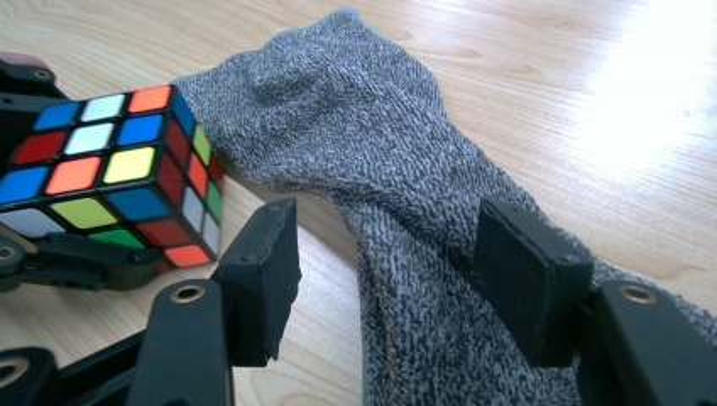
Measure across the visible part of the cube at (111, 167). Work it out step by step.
Actual size ≈ 6.1 cm
Opposite edges: (111, 95), (111, 241)
Size in the image = 241 - 95 = 146 px
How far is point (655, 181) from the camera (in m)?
0.17
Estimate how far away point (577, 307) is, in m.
0.07
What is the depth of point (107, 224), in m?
0.13
